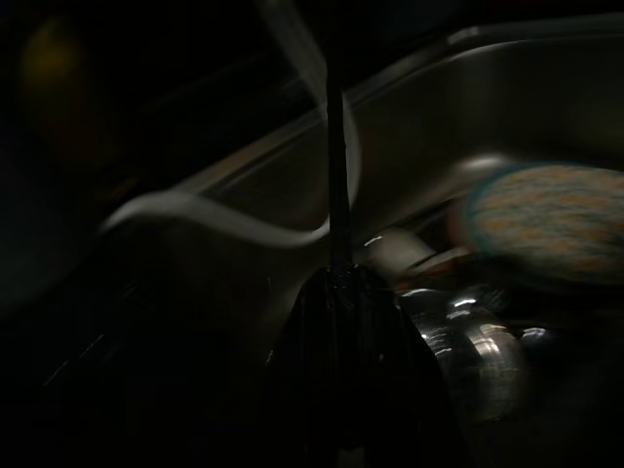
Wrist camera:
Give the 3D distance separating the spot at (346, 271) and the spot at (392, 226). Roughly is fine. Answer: 45 cm
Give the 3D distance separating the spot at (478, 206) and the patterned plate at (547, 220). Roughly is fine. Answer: 8 cm
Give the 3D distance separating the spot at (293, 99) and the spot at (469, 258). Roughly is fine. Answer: 28 cm
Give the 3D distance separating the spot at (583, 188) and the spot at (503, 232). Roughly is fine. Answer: 11 cm
